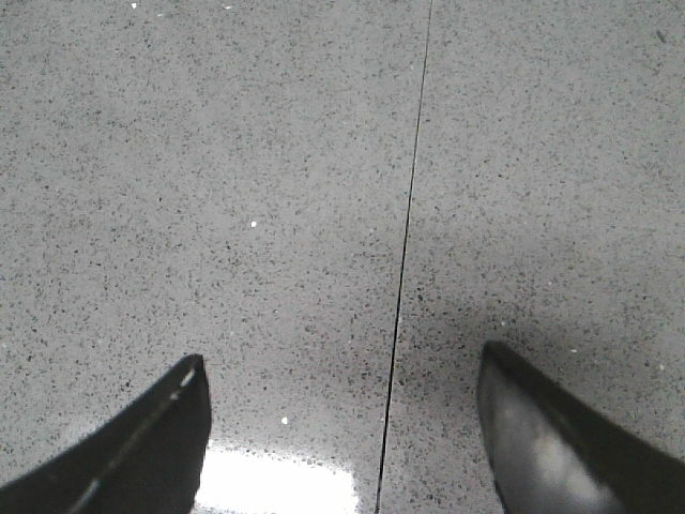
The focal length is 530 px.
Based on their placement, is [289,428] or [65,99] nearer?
[289,428]

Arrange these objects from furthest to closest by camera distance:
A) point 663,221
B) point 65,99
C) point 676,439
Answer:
point 65,99 > point 663,221 > point 676,439

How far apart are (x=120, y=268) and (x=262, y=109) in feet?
0.491

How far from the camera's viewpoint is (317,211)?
0.364m

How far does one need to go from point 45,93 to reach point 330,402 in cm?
30.8

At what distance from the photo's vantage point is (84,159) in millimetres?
382

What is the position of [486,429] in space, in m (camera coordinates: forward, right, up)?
(0.111, 0.031, -0.039)

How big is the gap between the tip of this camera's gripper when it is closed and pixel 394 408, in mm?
224

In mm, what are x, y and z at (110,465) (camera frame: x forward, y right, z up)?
(73, -31, -30)

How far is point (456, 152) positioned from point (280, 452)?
0.230 metres

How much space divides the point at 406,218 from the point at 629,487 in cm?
30.0

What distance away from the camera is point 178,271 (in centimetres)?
35.6

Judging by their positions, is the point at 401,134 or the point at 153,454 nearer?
the point at 153,454

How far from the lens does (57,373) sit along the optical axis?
0.342m

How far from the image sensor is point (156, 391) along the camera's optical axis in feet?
0.311

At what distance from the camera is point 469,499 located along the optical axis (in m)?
0.312

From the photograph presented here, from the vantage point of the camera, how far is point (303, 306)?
346 mm

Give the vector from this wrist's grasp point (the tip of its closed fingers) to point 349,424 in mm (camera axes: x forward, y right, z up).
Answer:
(209, 3, -79)

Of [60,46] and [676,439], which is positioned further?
[60,46]

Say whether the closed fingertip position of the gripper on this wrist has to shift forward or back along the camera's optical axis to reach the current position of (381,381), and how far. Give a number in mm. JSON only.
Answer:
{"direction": "forward", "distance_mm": 215}

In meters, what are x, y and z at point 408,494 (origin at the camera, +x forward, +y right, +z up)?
(0.314, 0.041, -0.148)

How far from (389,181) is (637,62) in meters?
0.201

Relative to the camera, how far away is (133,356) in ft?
1.124

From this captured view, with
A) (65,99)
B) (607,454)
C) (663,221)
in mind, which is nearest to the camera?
(607,454)

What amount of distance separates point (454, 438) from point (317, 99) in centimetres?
24.9

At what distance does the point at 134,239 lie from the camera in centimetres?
36.4

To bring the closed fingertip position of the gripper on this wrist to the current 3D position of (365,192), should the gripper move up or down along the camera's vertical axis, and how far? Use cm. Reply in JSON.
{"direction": "up", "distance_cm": 6.8}
